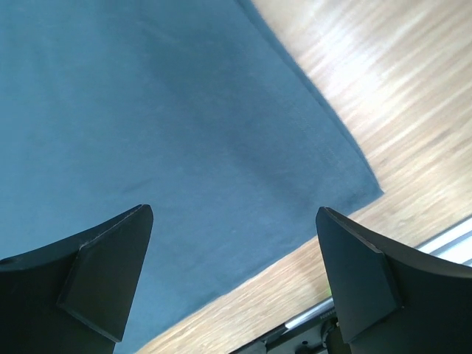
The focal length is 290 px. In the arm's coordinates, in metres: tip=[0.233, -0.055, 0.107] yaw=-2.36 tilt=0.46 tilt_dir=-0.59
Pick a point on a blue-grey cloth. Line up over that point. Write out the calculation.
Blue-grey cloth: pixel (171, 105)
Going straight down, the gripper lands at: (244, 151)
Gap right in the picture ≈ -0.057 m
Gap up in the picture ≈ 0.036 m
Picture right, in the arm's axes = (cos(yaw), sin(yaw)) = (cos(-2.36), sin(-2.36)) = (-0.710, -0.704)
Picture up, in the arm's axes = (-sin(yaw), cos(yaw)) = (0.704, -0.710)
Move = gap right × picture right + gap up × picture up = -0.057 × (-0.710, -0.704) + 0.036 × (0.704, -0.710) = (0.066, 0.015) m
Target = tip + move = (0.233, -0.055) + (0.066, 0.015) = (0.299, -0.040) m
Distance to move = √(0.066² + 0.015²) = 0.068 m
Already lined up (within 0.02 m)? 0.068 ≥ 0.02, so no
